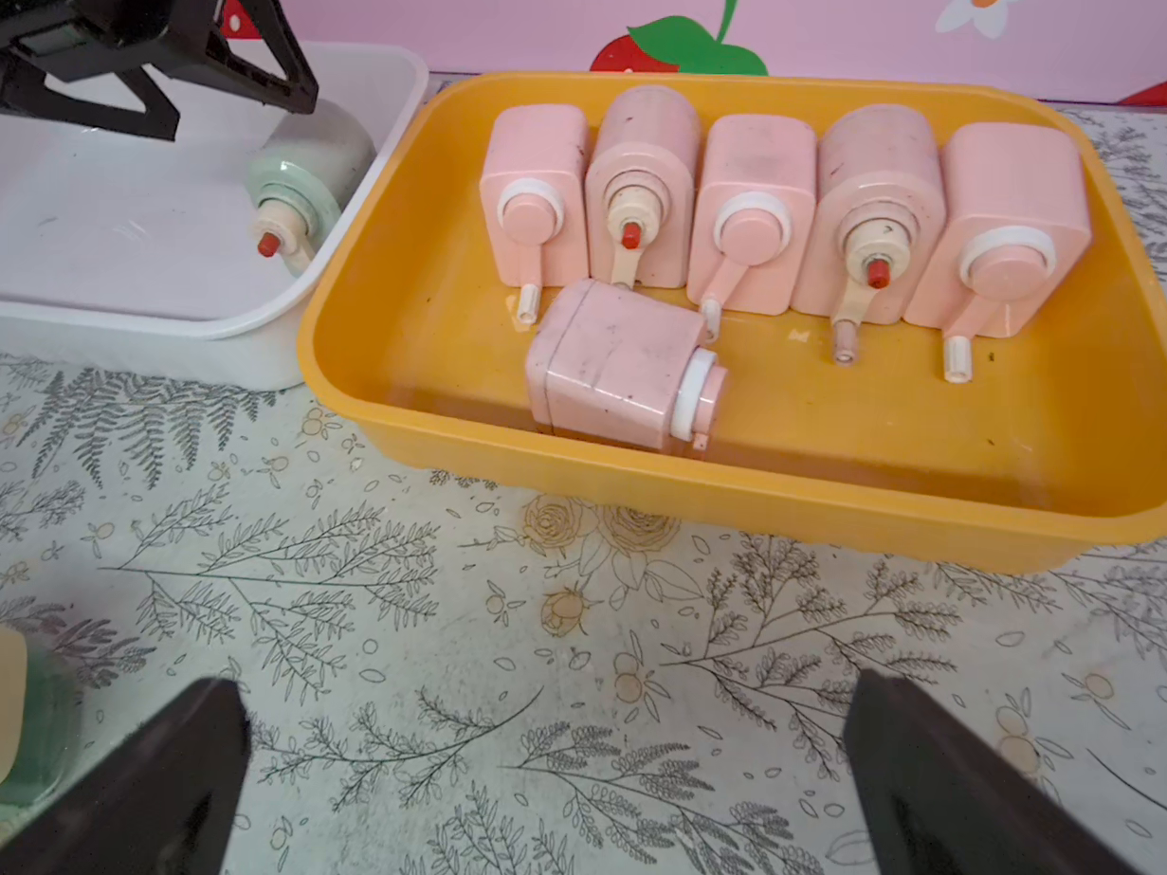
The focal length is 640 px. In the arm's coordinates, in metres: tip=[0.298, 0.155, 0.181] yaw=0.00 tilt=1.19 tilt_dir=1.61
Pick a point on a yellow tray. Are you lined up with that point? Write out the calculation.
Yellow tray: at (825, 488)
Spot straight below the gripper: (598, 857)
Offset right in the picture ~ 0.085 m
Offset up in the picture ~ 0.089 m
Picture right, in the arm's axes = (cos(yaw), sin(yaw)) = (cos(0.00), sin(0.00)) = (1.000, 0.000)
Picture up, in the arm's axes = (-sin(yaw), cos(yaw)) = (0.000, 1.000)
Move = offset right * picture right + offset up * picture up = 0.085 * (1.000, 0.000) + 0.089 * (0.000, 1.000) = (0.085, 0.089) m
New position = tip + move = (0.298, 0.155) + (0.085, 0.089) = (0.383, 0.244) m
Distance to move = sqrt(0.085**2 + 0.089**2) = 0.123 m
Lined up (within 0.02 m)? 0.123 >= 0.02, so no
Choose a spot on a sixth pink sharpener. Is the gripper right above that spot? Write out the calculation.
Sixth pink sharpener: at (613, 360)
Spot straight below the gripper: (598, 857)
Offset right in the picture ~ 0.017 m
Offset up in the picture ~ 0.137 m
Picture right, in the arm's axes = (cos(yaw), sin(yaw)) = (cos(0.00), sin(0.00)) = (1.000, 0.000)
Picture up, in the arm's axes = (-sin(yaw), cos(yaw)) = (0.000, 1.000)
Move = offset right * picture right + offset up * picture up = 0.017 * (1.000, 0.000) + 0.137 * (0.000, 1.000) = (0.017, 0.137) m
New position = tip + move = (0.298, 0.155) + (0.017, 0.137) = (0.315, 0.292) m
Distance to move = sqrt(0.017**2 + 0.137**2) = 0.138 m
Lined up (within 0.02 m)? 0.138 >= 0.02, so no
